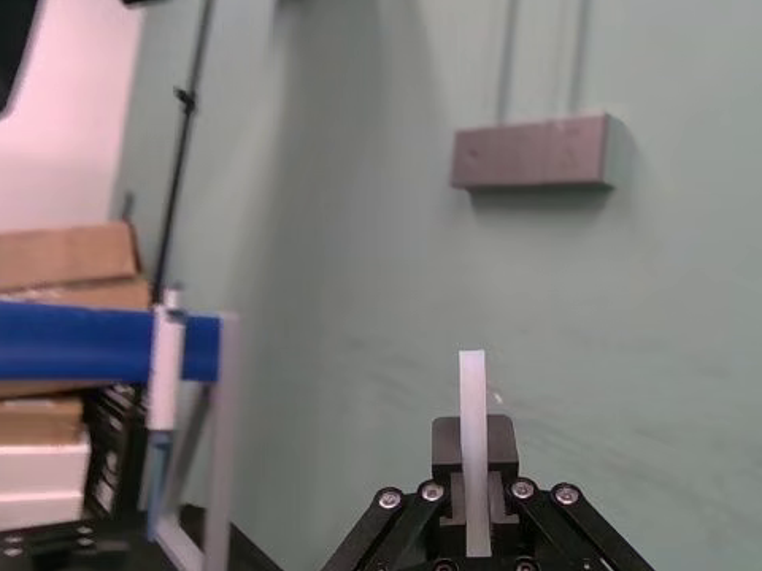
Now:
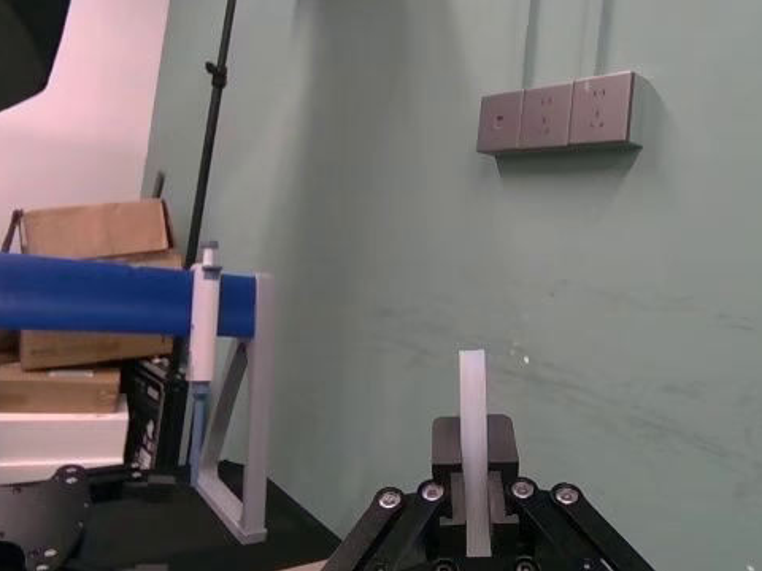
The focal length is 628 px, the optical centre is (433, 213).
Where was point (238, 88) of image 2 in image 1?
[210, 112]
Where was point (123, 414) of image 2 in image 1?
[83, 446]
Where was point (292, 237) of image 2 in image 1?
[263, 264]
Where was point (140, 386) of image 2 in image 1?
[102, 415]
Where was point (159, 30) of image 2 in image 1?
[130, 49]
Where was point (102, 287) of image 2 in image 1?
[58, 332]
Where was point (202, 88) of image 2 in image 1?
[172, 112]
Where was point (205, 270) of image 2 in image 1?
[169, 313]
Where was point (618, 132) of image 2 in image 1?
[591, 172]
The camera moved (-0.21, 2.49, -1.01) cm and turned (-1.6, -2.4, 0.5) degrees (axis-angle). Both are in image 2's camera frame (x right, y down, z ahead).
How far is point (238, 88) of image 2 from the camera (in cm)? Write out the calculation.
Match in image 1: (210, 112)
Lens distortion: small
With the camera's turn undone = (210, 112) rotated by (1.6, 2.4, -0.5) degrees = (237, 97)
Parallax in y = 97 - 88 = 9 px, too small to triangulate
Estimated depth: about 184.8 cm
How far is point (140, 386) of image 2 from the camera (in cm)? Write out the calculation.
Match in image 1: (102, 415)
Lens distortion: small
With the camera's turn undone = (102, 415) rotated by (1.6, 2.4, -0.5) degrees = (139, 395)
Parallax in y = 395 - 386 = 9 px, too small to triangulate
Estimated depth: about 175.5 cm
